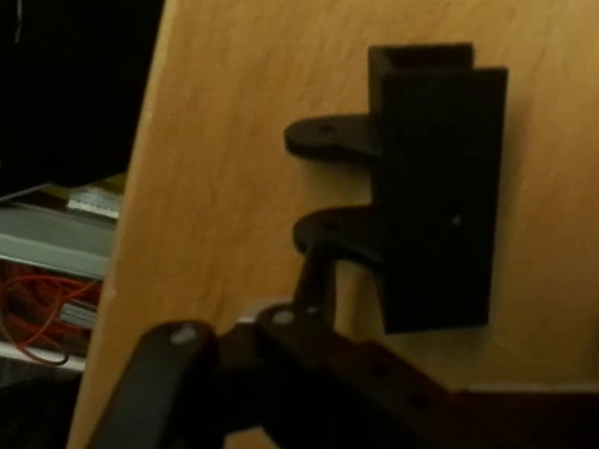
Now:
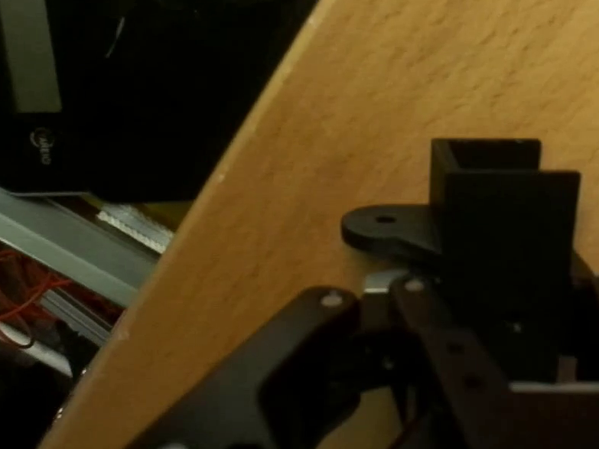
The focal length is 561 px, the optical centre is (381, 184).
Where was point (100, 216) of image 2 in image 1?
[70, 204]
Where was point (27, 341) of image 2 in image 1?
[61, 357]
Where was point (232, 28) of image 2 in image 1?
out of view
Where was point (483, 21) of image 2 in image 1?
out of view
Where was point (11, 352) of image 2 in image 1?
[50, 371]
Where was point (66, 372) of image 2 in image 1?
hidden
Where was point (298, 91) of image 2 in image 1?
[194, 5]
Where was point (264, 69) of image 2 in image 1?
hidden
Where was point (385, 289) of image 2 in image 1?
on the gripper
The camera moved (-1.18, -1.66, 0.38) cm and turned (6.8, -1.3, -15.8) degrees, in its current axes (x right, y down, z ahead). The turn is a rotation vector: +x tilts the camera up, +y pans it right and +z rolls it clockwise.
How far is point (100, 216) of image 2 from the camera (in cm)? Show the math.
In image 1: (70, 204)
Lens distortion: small
Corrected for the turn = (70, 204) rotated by (-6.8, 1.3, 15.8) degrees = (83, 186)
Shift in y = 186 − 216 = -30 px
Pixels from centre = 186 − 184 = 2 px
Depth = (focal length × move down − pixels from centre × move ahead) ÷ shift = (561 × (-1.66) − 2 × 0.38) ÷ (-30) = (-931.26 − 0.76) ÷ (-30) = -932.02 ÷ (-30) = 31.1 cm
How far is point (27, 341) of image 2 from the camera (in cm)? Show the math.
In image 1: (61, 357)
Lens distortion: small
Corrected for the turn = (61, 357) rotated by (-6.8, 1.3, 15.8) degrees = (22, 333)
Shift in y = 333 − 341 = -8 px, too small to triangulate
Estimated depth ≈ 128.6 cm
